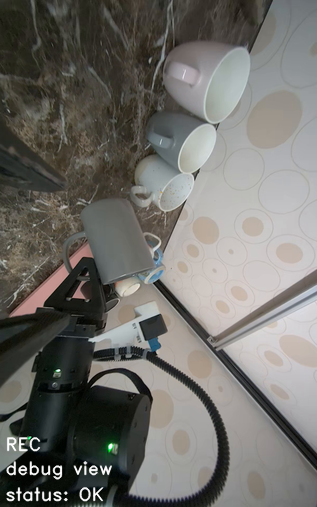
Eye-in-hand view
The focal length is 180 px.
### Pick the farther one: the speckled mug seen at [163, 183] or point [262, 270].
point [262, 270]

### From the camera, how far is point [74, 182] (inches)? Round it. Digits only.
13

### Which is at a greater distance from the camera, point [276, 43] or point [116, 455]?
point [276, 43]

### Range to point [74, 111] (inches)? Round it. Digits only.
10

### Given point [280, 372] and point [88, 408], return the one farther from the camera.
point [280, 372]

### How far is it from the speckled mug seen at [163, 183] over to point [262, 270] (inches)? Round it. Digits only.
16

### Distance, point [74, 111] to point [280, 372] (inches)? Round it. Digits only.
35

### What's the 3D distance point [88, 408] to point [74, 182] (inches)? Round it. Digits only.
13

